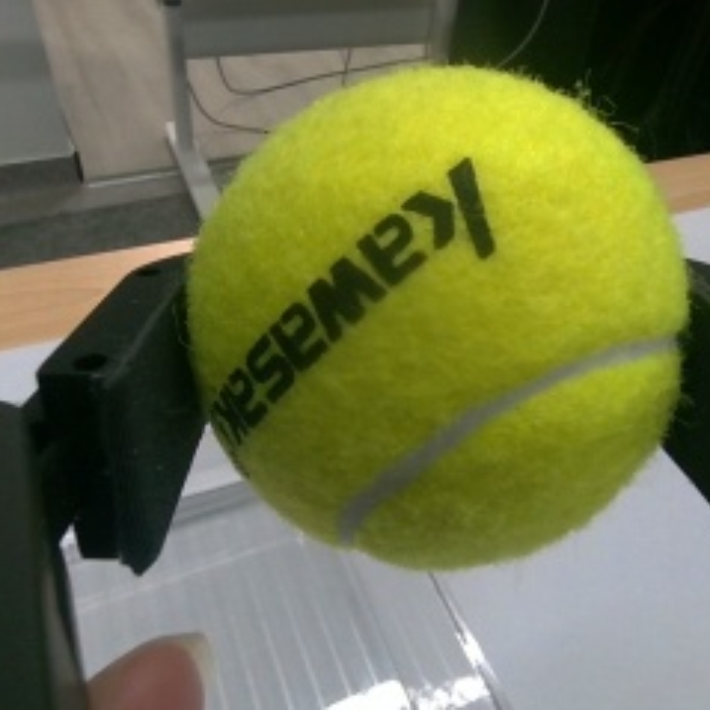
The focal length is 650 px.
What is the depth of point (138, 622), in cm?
23.5
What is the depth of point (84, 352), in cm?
8.0
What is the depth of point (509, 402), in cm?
7.5
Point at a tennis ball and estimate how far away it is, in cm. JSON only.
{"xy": [438, 307], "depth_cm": 7.3}
